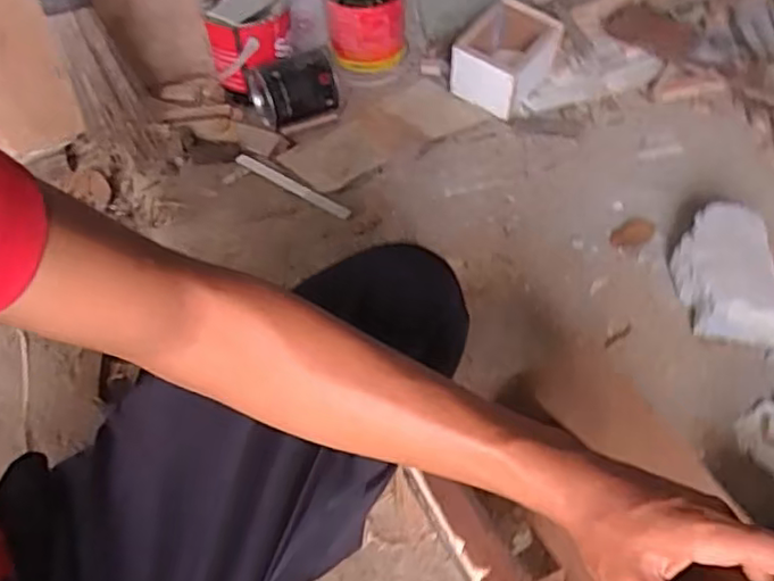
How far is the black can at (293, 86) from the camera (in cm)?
123.5
